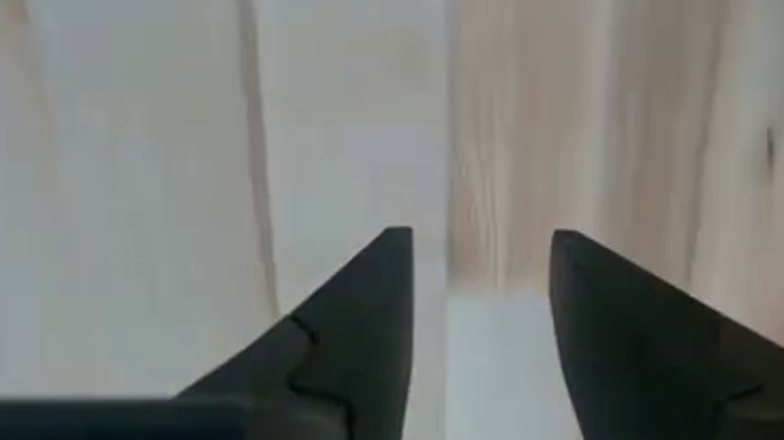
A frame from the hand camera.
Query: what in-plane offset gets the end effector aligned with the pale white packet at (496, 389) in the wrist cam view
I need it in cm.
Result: Jog 1.2 centimeters right and 7.9 centimeters down.
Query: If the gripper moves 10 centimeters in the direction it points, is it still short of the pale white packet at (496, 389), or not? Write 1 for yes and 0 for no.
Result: 0
